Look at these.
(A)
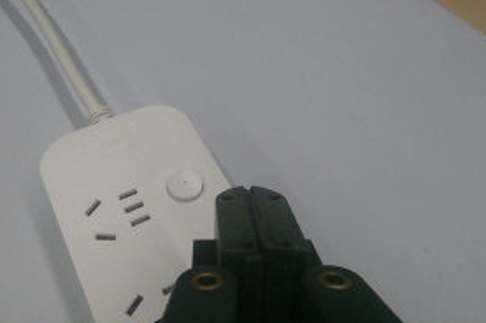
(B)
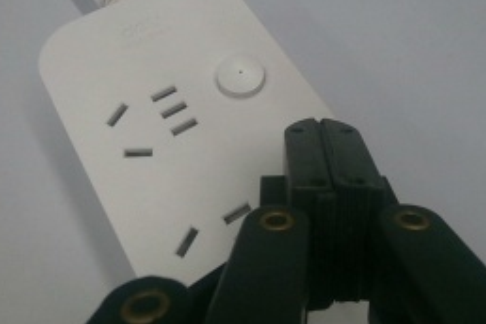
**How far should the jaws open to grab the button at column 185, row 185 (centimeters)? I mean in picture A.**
About 1.4 cm.

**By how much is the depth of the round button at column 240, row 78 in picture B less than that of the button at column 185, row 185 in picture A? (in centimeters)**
3.2 cm.

